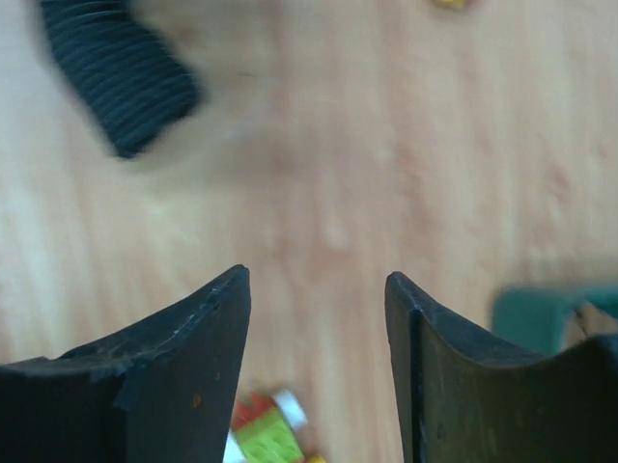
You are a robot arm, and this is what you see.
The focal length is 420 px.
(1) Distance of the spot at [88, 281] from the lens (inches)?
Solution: That's 10.7 in.
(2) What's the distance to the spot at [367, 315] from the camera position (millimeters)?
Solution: Its depth is about 344 mm.
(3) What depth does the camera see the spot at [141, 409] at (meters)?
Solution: That's 0.068 m.
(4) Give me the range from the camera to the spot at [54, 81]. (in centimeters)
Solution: It's about 25.9 cm away.
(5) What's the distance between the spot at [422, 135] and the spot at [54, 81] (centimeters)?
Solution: Roughly 26.9 cm.
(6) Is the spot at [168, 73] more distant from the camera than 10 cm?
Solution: yep
